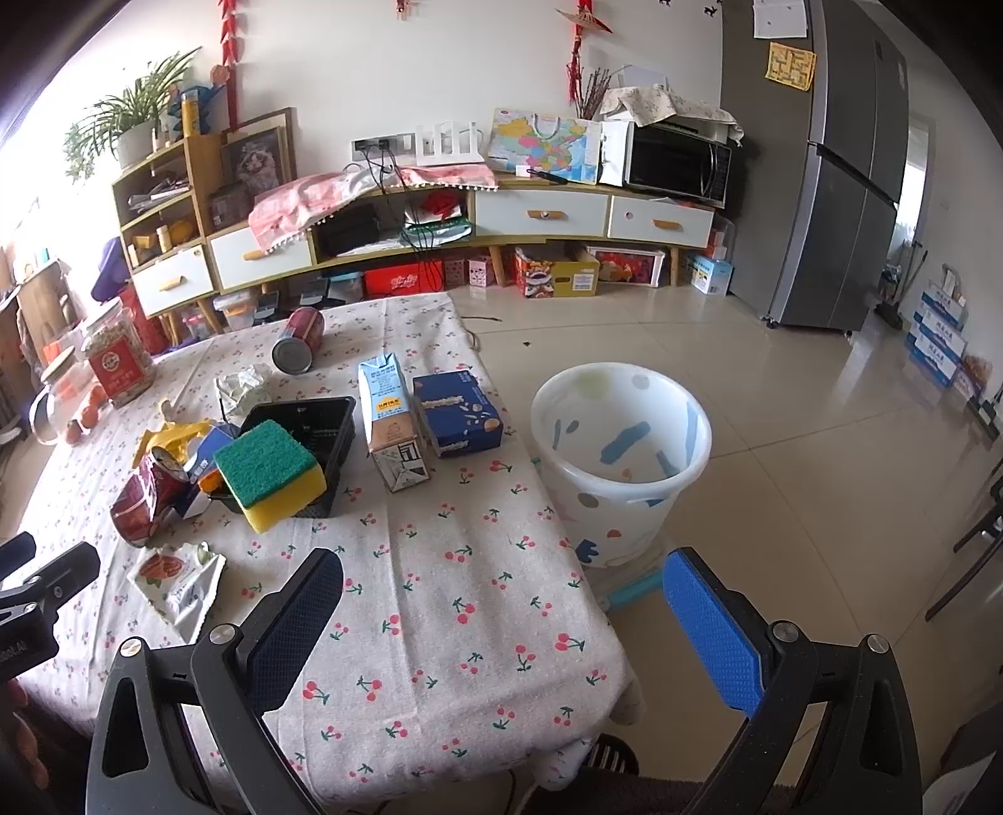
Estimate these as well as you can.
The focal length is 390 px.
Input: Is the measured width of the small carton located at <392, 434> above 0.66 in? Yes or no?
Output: yes
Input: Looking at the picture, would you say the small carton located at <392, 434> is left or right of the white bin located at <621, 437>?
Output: left
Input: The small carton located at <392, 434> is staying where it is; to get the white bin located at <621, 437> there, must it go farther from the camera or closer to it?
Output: closer
